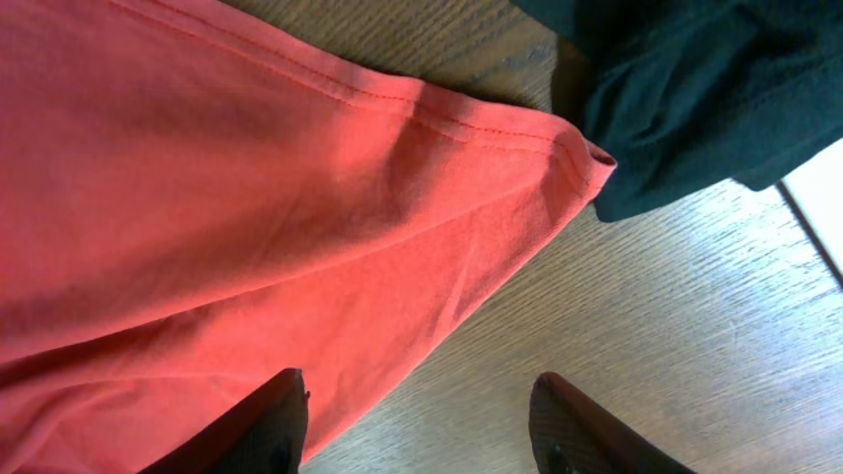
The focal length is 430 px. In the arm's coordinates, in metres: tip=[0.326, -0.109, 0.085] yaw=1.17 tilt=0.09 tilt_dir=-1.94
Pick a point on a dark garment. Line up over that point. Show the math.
Dark garment: pixel (715, 103)
Where the gripper would land: (439, 230)
Gap right in the picture ≈ 0.091 m
Gap up in the picture ≈ 0.053 m
Picture right, in the arm's axes = (cos(yaw), sin(yaw)) = (cos(1.17), sin(1.17)) = (0.390, 0.921)
Picture up, in the arm's axes = (-sin(yaw), cos(yaw)) = (-0.921, 0.390)
Move = gap right × picture right + gap up × picture up = 0.091 × (0.390, 0.921) + 0.053 × (-0.921, 0.390) = (-0.013, 0.104) m
Goal = tip + move = (0.326, -0.109) + (-0.013, 0.104) = (0.313, -0.005) m
Distance to move = √((-0.013)² + 0.104²) = 0.105 m
Lined up before moving (within 0.02 m)? 0.105 ≥ 0.02, so no
